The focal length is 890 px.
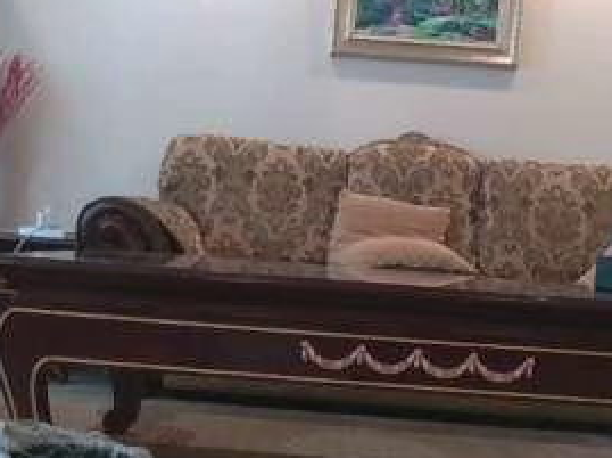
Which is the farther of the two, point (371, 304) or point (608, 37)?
point (608, 37)

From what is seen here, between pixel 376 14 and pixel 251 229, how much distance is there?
110.6 cm

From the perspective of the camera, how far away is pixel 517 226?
3505 millimetres

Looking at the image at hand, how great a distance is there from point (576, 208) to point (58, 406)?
81.91 inches

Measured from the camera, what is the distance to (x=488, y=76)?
3.864 metres

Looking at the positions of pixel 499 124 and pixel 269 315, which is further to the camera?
pixel 499 124

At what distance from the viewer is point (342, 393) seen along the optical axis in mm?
2897

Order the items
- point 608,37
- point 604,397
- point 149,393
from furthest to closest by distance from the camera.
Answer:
point 608,37 → point 149,393 → point 604,397

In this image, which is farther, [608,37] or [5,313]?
[608,37]

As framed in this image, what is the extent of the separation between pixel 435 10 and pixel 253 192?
1136 mm

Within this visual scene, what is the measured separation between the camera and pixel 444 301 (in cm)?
171.2

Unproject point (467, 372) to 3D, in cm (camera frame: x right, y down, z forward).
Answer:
(31.8, 28.3, 173.1)

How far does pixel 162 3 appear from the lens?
395.7 cm

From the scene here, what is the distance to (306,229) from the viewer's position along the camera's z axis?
140.16 inches

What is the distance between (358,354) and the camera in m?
1.742

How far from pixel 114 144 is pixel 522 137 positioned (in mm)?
1767

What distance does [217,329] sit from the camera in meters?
1.755

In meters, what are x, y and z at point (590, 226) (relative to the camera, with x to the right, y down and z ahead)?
(1.119, -0.007, 3.484)

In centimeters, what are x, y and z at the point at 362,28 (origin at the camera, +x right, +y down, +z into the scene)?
(24.7, -85.8, 389.7)

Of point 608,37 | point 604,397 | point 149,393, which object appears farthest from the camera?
point 608,37

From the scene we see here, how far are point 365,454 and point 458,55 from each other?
2034 mm

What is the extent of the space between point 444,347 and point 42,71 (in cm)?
281.4

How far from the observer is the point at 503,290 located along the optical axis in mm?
1787
